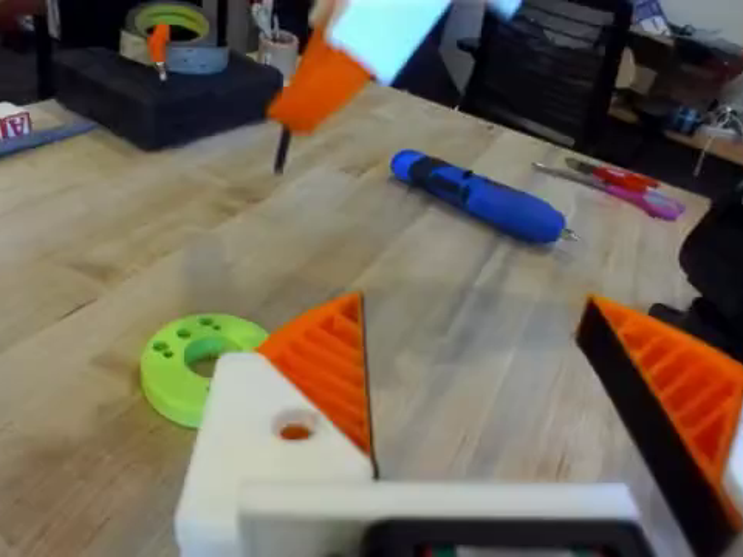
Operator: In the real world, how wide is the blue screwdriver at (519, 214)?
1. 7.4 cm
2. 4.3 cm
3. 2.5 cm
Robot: 2. 4.3 cm
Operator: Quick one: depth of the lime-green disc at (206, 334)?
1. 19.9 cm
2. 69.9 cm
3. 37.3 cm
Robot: 3. 37.3 cm
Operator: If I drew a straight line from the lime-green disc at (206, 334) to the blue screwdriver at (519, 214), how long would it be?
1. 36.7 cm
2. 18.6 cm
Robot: 1. 36.7 cm
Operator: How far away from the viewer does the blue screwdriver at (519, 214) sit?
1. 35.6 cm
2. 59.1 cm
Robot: 2. 59.1 cm
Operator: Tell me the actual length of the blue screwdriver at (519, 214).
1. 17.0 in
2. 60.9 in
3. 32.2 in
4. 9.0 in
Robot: 4. 9.0 in
